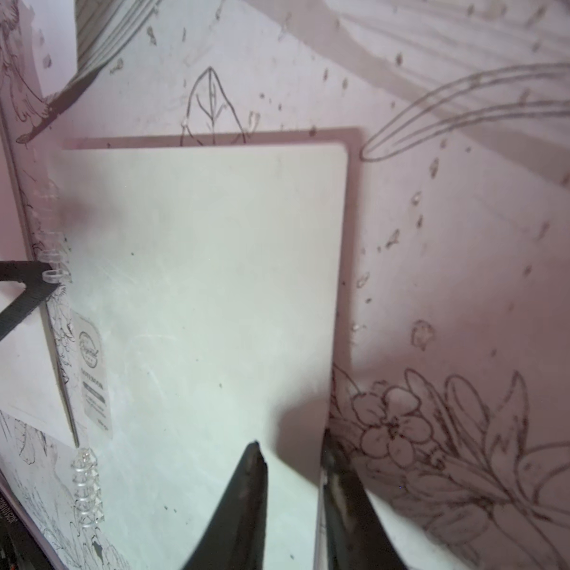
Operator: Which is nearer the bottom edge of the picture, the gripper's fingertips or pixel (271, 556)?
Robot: Pixel (271, 556) is closer to the bottom edge than the gripper's fingertips.
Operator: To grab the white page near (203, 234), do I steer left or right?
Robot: Left.
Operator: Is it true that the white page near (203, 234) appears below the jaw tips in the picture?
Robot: No.
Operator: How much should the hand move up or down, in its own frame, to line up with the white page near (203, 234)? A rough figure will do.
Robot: Shift 5 centimeters up.
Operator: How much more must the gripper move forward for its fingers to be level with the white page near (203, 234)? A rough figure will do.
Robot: About 4 centimeters, forward only.
